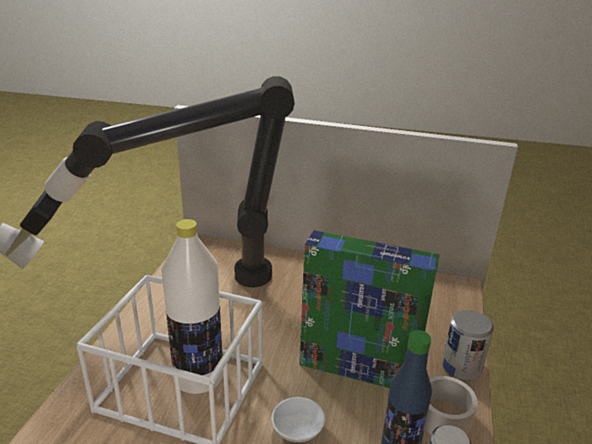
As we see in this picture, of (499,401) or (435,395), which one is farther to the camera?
(499,401)

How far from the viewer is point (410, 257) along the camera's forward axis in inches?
33.46

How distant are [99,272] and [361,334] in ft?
5.644

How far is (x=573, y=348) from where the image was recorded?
200.7 centimetres

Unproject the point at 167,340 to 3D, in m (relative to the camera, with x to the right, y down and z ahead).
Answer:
(-0.245, 0.227, 1.045)

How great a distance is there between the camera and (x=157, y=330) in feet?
3.540

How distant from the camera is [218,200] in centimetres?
134.4

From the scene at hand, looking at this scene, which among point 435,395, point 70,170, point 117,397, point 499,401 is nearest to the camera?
point 117,397

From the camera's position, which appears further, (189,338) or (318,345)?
(318,345)

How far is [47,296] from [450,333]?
177.8 centimetres

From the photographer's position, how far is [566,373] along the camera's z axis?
1.895 metres

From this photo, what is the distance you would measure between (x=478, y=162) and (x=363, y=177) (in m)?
0.249

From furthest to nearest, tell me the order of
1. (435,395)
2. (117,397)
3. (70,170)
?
(70,170) → (435,395) → (117,397)

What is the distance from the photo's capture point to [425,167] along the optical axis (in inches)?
46.16

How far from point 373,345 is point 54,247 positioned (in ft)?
6.636

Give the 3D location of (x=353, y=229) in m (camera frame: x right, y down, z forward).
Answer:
(0.137, 0.018, 1.289)

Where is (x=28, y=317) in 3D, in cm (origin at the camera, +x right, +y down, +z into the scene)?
(-101.4, 36.3, 208.6)

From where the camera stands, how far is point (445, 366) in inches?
39.13

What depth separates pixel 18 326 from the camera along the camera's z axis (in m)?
2.041

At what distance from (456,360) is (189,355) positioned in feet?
1.532

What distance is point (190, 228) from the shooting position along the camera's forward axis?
32.13 inches

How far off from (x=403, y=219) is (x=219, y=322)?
1.740 ft
